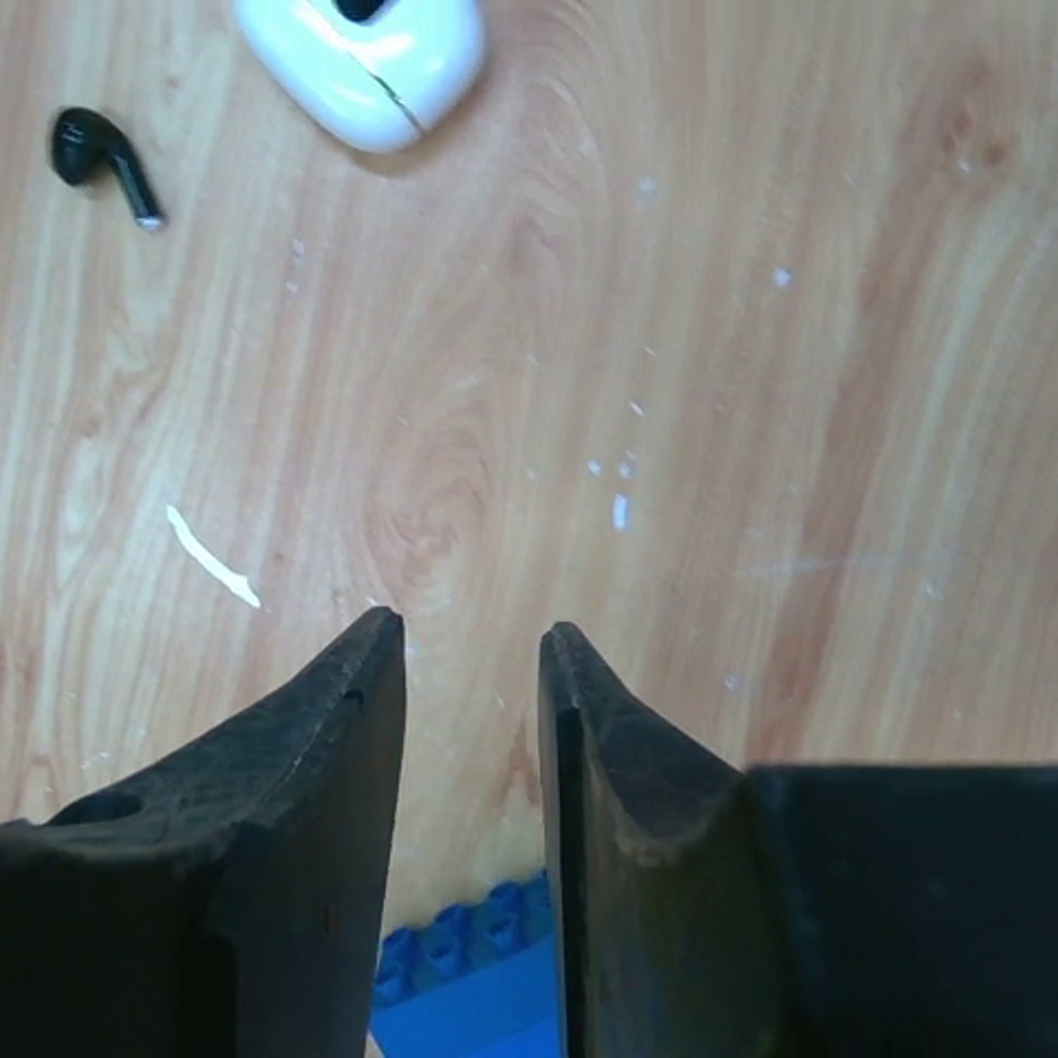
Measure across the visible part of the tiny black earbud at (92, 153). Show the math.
Actual size ≈ 2.6 cm
Opposite edges: (52, 130), (151, 188)
Size in pixels = √((151 − 52)² + (188 − 130)²) = 115 px
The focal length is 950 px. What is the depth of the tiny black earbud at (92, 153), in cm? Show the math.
Depth = focal length × actual size / size in pixels = 950 × 2.6 / 115 = 21.5 cm
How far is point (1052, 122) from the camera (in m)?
0.227
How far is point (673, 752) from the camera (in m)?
0.090
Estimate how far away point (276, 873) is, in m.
0.072
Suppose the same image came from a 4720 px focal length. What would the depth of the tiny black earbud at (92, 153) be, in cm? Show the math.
Depth = focal length × actual size / size in pixels = 4720 × 2.6 / 115 = 106.7 cm
